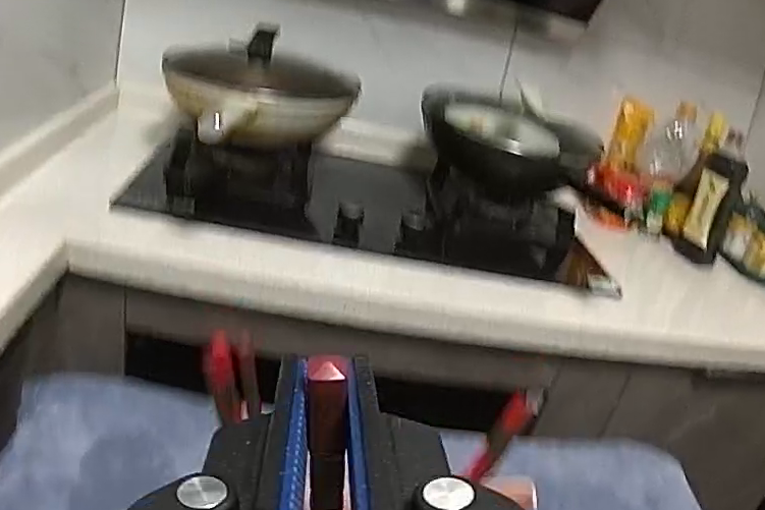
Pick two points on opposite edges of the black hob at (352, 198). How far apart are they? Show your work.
Actual size ≈ 71.1 cm
Edges: (149, 162), (575, 238)
Size in pixels = sqrt((575 - 149)^2 + (238 - 162)^2) = 433 px
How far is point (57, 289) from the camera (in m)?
0.763
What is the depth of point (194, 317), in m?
0.778
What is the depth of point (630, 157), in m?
1.252
